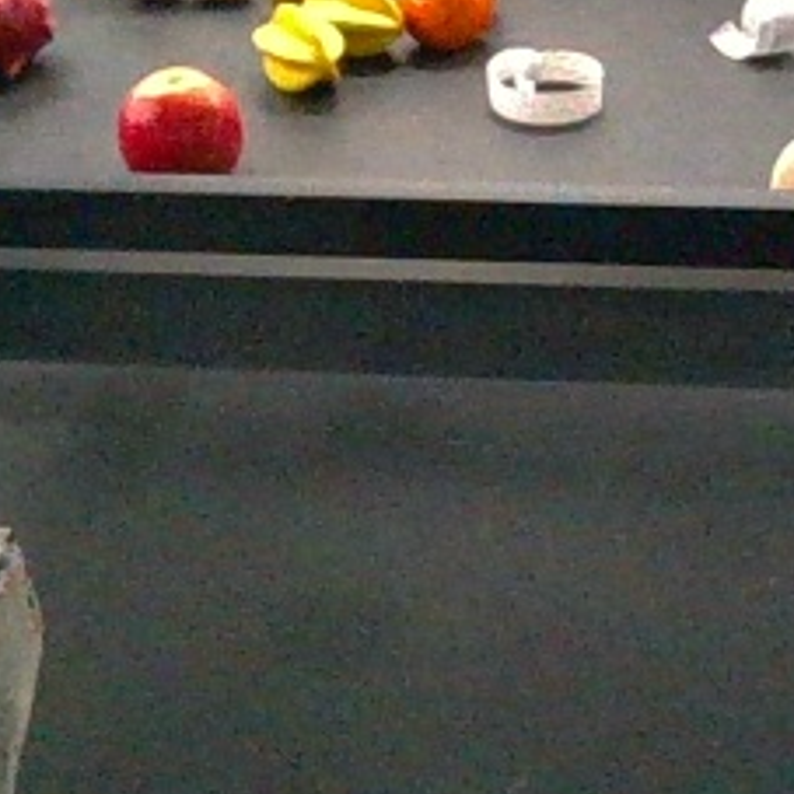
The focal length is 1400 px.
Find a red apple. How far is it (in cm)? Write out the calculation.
Position in the image: (176, 113)
Edge pixels: (120, 120), (239, 120)
Apparent size = 239 - 120 = 119 px
True size: about 8.9 cm
Depth = focal length * true size / apparent size = 1400 * 8.9 / 119 = 104.7 cm
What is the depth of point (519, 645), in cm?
66.7
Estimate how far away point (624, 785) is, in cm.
59.8
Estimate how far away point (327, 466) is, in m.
0.78
